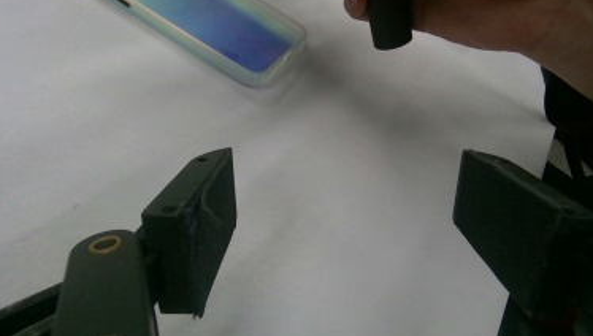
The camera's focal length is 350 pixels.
Of the surface at (216, 335) and the surface at (382, 42), the more distant from the viewpoint is the surface at (382, 42).
In camera coordinates, the surface at (170, 165) has a depth of 170 millimetres.
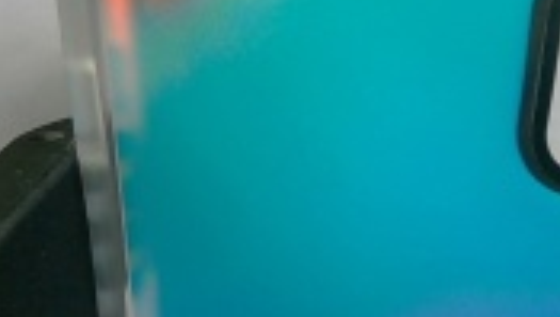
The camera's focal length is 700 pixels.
In camera coordinates, the surface at (113, 52) has a depth of 71 millimetres.
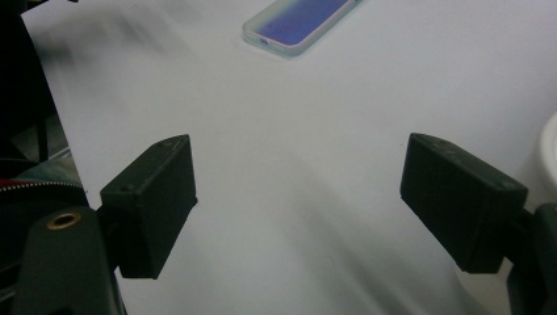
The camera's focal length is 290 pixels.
In camera coordinates, the surface at (439, 175) has a depth of 87 millimetres.
